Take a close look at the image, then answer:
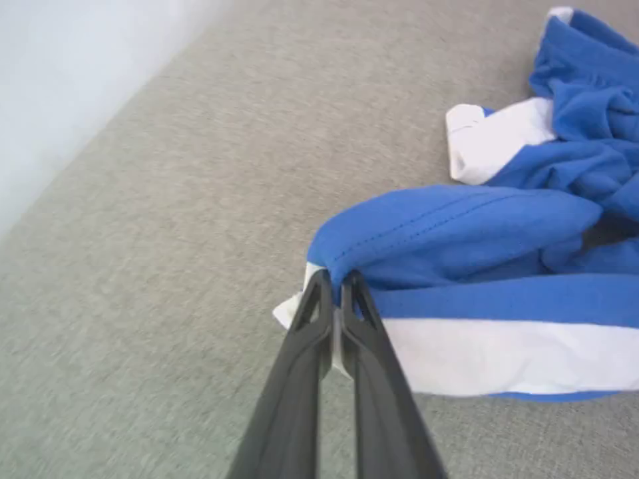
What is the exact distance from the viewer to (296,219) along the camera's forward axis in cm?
19.5

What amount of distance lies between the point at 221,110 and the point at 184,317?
0.149 metres

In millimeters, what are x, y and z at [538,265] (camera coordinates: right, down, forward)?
(97, 12, 137)

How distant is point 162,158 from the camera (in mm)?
235

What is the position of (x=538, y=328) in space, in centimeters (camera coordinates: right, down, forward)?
(7.2, 3.0, 10.2)

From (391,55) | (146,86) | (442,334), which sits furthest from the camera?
(146,86)

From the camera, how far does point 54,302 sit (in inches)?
8.00

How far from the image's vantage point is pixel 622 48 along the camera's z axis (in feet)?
0.544

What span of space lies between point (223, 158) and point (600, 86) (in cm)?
22.9

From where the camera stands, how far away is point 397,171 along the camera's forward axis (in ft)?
0.647

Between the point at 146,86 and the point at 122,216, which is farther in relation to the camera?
the point at 146,86

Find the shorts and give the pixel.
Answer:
(523, 279)

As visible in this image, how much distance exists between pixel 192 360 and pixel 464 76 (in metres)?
0.250

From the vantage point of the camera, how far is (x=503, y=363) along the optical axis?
105mm

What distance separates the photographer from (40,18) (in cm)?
26.4

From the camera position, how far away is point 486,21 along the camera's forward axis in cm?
24.6

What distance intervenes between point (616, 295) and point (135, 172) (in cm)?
27.1

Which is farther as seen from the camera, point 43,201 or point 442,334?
point 43,201
